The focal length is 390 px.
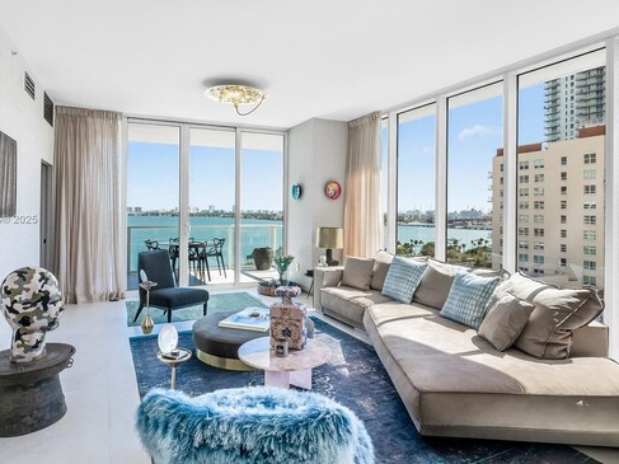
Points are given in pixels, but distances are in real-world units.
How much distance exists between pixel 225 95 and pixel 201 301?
2378 millimetres

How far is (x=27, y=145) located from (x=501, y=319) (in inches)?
176

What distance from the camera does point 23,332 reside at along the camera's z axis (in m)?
2.31

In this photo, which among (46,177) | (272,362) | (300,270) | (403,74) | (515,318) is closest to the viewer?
(272,362)

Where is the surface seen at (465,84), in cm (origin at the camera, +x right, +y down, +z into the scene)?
(176, -168, 452)

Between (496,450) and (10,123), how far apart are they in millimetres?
4235

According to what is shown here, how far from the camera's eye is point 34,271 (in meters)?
2.36

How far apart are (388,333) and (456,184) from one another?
94.9 inches

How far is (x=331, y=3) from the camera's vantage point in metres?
2.69

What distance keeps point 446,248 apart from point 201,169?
13.0 ft

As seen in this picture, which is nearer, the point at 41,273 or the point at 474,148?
the point at 41,273

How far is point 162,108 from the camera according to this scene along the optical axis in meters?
5.35

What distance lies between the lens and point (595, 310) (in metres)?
2.64

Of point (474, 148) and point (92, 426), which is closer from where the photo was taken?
point (92, 426)

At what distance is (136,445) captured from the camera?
87.1 inches

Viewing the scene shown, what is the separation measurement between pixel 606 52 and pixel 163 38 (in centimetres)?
369

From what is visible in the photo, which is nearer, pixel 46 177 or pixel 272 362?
pixel 272 362

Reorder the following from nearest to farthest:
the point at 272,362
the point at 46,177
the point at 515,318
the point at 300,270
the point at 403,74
1. the point at 272,362
2. the point at 515,318
3. the point at 403,74
4. the point at 46,177
5. the point at 300,270

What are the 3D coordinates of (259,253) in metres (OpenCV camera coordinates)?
(-0.94, 0.40, 7.23)

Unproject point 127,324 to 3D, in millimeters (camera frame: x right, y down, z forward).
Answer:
(-2119, 1076, 4420)

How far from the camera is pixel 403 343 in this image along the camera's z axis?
2.92m

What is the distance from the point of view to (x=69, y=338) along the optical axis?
12.6 ft

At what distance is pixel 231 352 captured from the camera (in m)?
3.09
